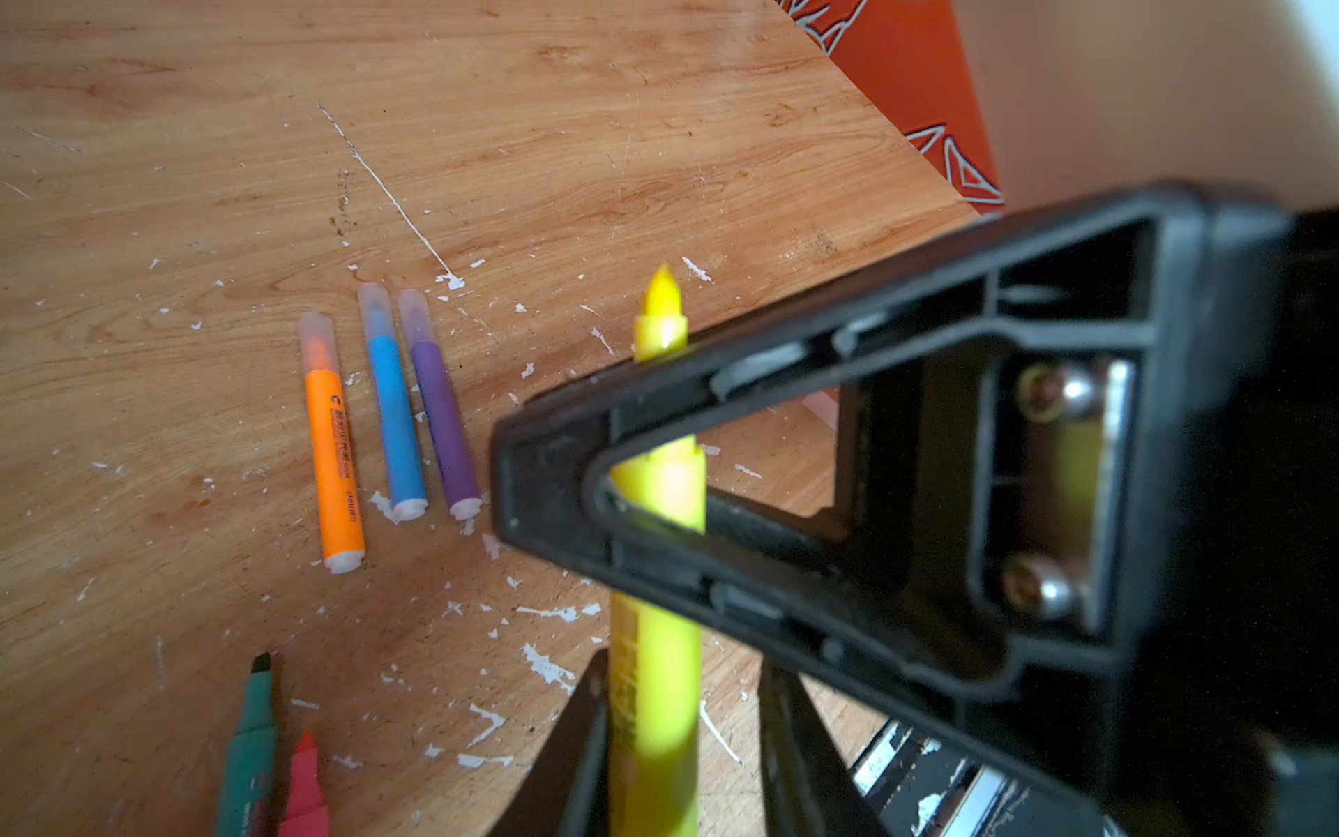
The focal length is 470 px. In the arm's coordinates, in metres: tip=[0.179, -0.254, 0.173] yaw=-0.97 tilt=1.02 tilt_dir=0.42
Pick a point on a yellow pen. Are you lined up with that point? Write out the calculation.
Yellow pen: pixel (661, 333)
Where the gripper would land if lowered straight down: (677, 674)
Offset right in the image ~ -0.017 m
Offset up in the image ~ 0.039 m
Image right, in the arm's axes = (cos(yaw), sin(yaw)) = (cos(-0.97), sin(-0.97)) = (0.565, -0.825)
Image up, in the arm's axes = (-sin(yaw), cos(yaw)) = (0.825, 0.565)
Move = offset right * image right + offset up * image up = -0.017 * (0.565, -0.825) + 0.039 * (0.825, 0.565) = (0.023, 0.036) m
New position = tip + move = (0.179, -0.254) + (0.023, 0.036) = (0.202, -0.218) m
Length of the move = sqrt(0.023**2 + 0.036**2) = 0.043 m
Lined up (within 0.02 m)? 0.043 >= 0.02, so no
